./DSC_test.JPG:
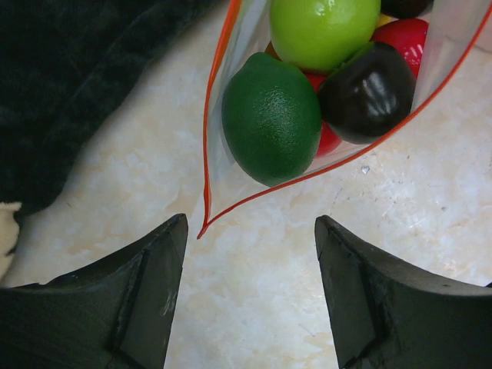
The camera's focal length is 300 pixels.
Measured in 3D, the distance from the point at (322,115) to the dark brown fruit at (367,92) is 3.5 cm.
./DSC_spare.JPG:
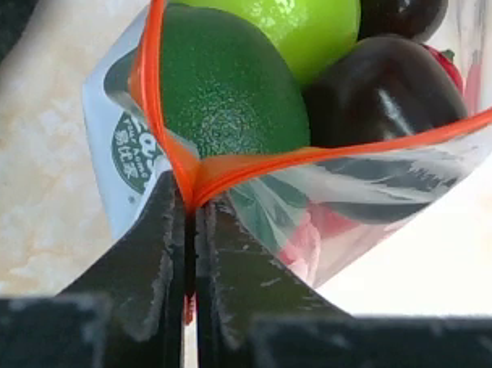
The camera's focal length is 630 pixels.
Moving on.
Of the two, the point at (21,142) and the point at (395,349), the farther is the point at (21,142).
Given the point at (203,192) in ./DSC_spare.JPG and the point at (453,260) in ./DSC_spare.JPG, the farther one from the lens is the point at (453,260) in ./DSC_spare.JPG.
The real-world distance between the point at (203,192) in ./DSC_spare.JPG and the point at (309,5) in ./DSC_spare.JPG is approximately 10.7 cm.
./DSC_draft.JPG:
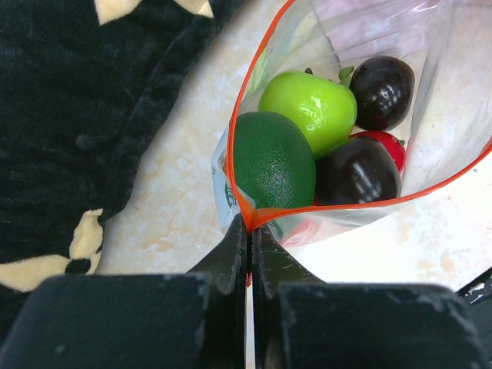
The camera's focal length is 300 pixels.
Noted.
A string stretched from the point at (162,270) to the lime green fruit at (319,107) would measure 29.9 cm.
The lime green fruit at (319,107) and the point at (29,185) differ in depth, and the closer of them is the lime green fruit at (319,107).
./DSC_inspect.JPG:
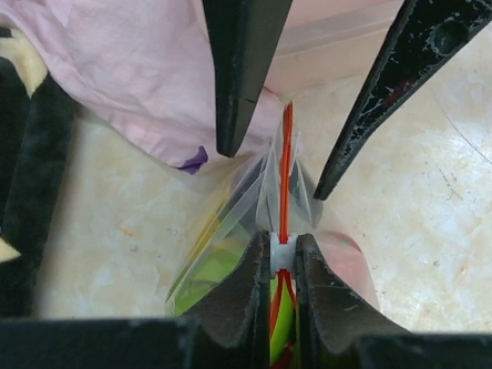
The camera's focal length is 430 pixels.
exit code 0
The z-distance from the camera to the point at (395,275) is 35.5 cm.
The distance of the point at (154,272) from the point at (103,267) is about 4.8 cm.
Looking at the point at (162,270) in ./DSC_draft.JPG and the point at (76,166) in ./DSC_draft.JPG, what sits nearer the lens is the point at (76,166) in ./DSC_draft.JPG.
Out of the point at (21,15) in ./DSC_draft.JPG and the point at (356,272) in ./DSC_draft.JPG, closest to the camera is the point at (21,15) in ./DSC_draft.JPG.
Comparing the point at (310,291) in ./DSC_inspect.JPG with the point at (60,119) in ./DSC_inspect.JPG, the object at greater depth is the point at (60,119) in ./DSC_inspect.JPG.
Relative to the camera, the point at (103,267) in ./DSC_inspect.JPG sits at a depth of 40.0 cm.
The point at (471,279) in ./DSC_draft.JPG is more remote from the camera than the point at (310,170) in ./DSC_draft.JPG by 12.8 cm.
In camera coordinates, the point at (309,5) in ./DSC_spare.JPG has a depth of 21.2 cm.
